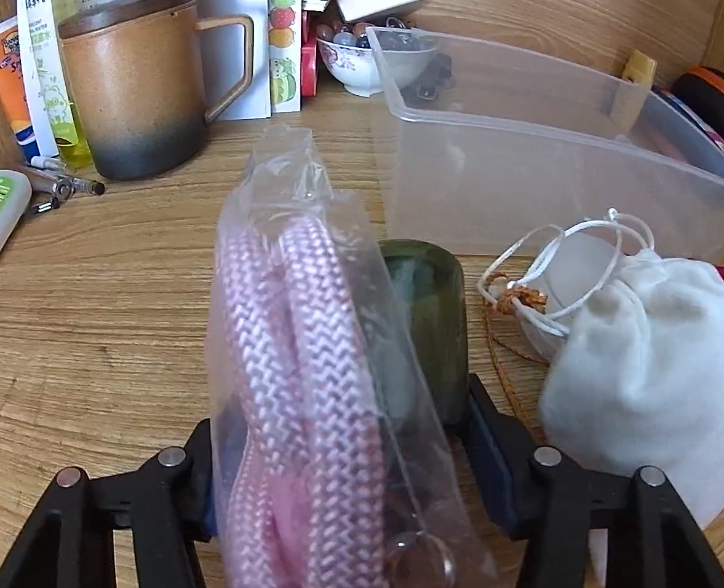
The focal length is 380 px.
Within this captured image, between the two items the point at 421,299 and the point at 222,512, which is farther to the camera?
the point at 421,299

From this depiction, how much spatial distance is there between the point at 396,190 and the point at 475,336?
0.224ft

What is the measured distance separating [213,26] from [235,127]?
0.295 ft

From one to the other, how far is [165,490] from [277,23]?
277 mm

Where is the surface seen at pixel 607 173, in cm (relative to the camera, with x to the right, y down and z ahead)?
(10.7, -5.2, 13.4)

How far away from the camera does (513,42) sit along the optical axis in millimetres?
322

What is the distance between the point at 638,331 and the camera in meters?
0.080

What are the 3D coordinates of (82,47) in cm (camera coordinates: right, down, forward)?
(-14.8, -13.0, 12.5)

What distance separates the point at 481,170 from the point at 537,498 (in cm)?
11.8

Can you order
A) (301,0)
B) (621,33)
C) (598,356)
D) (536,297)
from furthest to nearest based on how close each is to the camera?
(621,33) > (301,0) > (536,297) > (598,356)

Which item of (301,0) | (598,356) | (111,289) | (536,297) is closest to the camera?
(598,356)

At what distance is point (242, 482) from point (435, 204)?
0.424ft

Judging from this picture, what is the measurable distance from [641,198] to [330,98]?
0.832 feet

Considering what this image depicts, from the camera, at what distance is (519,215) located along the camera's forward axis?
0.520 ft

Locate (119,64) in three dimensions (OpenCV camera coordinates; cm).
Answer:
(-12.8, -12.0, 14.2)

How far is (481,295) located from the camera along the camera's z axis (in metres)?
0.161

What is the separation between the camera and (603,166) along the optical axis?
131 millimetres

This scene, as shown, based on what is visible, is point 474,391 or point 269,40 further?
point 269,40

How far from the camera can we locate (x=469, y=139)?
127 millimetres

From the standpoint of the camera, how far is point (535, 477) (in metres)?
0.071

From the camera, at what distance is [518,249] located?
0.176 meters

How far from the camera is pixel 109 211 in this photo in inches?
7.34

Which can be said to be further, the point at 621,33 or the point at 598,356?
the point at 621,33
